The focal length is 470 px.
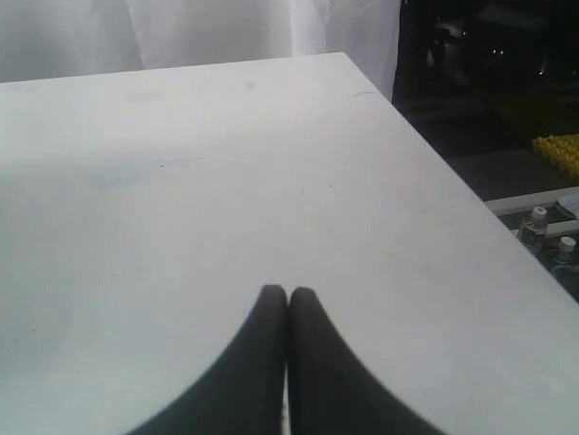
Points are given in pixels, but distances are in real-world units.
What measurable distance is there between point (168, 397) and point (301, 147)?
0.294 m

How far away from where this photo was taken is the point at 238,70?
0.681m

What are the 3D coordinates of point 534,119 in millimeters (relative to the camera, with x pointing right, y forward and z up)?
(1055, 2041, 423)

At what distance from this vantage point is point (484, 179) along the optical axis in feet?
5.611

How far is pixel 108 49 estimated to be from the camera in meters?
0.738

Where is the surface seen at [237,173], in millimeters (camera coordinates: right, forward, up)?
(-52, 465, 44)

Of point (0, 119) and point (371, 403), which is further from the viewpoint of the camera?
point (0, 119)

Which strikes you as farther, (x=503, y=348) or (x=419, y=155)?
(x=419, y=155)

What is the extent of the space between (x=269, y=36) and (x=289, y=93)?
0.707 ft

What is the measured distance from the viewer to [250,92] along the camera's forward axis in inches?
24.29

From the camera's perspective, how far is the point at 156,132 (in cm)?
53.7

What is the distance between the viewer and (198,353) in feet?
1.003

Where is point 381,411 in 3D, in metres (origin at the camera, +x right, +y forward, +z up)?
(0.013, 0.069, -0.027)

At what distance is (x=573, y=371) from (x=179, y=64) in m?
0.688

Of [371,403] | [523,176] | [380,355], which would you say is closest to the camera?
[371,403]

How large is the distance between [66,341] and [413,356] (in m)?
0.223

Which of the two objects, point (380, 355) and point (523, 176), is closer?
point (380, 355)

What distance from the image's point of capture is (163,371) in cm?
29.6

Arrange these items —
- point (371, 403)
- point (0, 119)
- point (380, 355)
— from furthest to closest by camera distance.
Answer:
point (0, 119) > point (380, 355) > point (371, 403)

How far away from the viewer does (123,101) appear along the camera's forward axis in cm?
60.8

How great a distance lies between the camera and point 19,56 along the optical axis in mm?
711

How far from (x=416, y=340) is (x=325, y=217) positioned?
137mm

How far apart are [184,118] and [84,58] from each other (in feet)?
0.963
